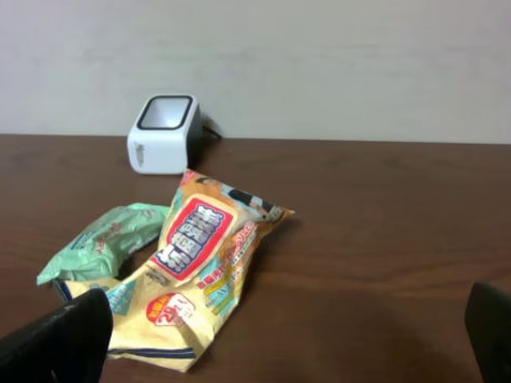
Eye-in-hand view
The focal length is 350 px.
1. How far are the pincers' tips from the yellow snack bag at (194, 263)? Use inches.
8
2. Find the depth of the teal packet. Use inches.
12
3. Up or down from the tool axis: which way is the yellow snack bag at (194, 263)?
down
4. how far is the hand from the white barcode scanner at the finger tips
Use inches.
17
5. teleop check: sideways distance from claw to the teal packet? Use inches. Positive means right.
-7
